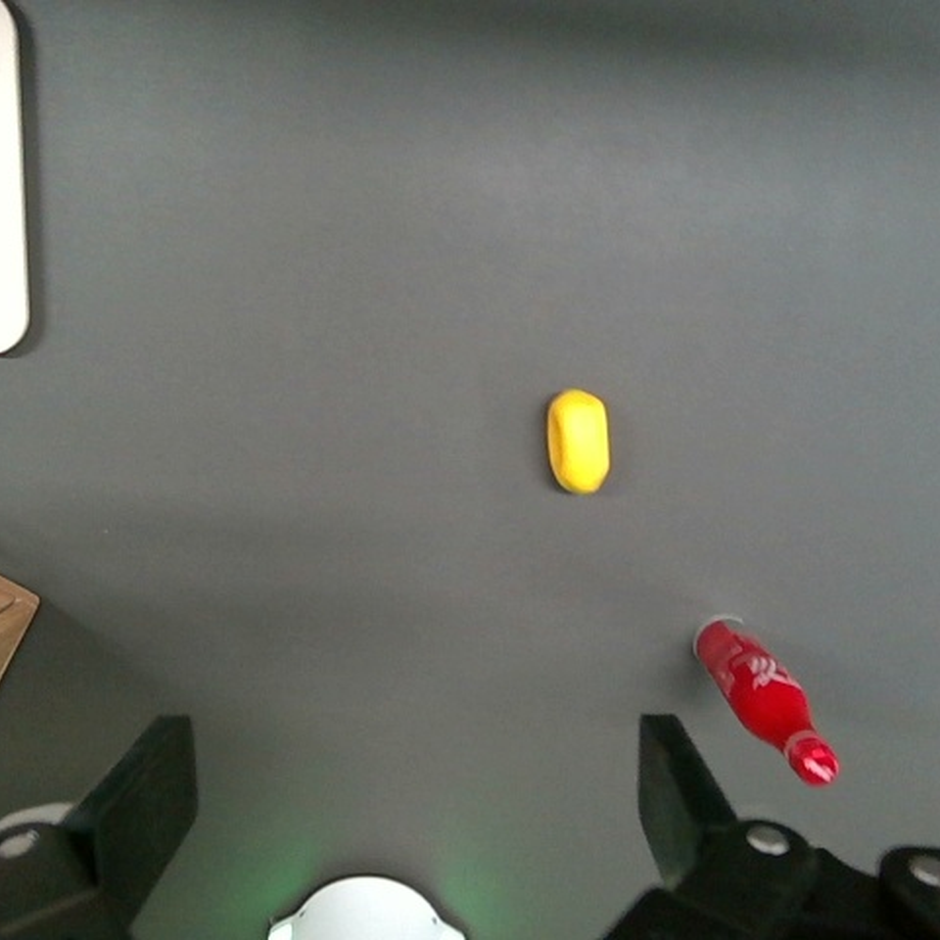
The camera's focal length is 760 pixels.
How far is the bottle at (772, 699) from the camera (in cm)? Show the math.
Real size ≈ 4.8 cm
Endpoints: (744, 723), (794, 682)
Size in pixels = sqrt((794 - 744)^2 + (723 - 682)^2) = 65 px
Distance from the camera = focal length * real size / size in pixels = 760 * 4.8 / 65 = 56.1 cm
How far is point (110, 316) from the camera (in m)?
0.593
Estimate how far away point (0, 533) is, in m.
0.629
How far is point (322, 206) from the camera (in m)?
0.579
